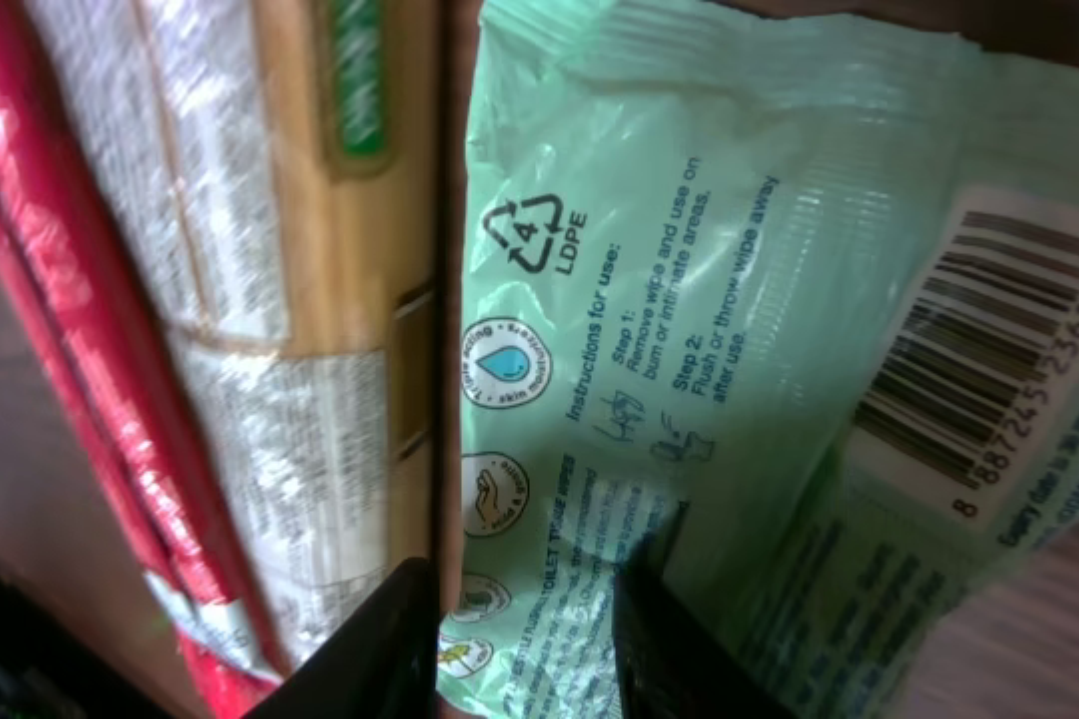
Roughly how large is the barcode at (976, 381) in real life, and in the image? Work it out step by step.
True size ≈ 3.5 cm
Endpoints: (917, 499), (1065, 209)
Apparent size = √((1065 − 917)² + (499 − 209)²) = 326 px
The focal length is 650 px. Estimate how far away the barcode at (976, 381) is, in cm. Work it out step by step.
Distance from the camera = focal length × true size ÷ apparent size = 650 × 3.5 ÷ 326 = 7.0 cm
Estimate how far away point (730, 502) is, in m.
0.09
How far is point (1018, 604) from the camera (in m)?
0.09
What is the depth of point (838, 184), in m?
0.07
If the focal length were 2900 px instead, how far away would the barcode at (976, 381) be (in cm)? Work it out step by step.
Distance from the camera = focal length × true size ÷ apparent size = 2900 × 3.5 ÷ 326 = 31.1 cm
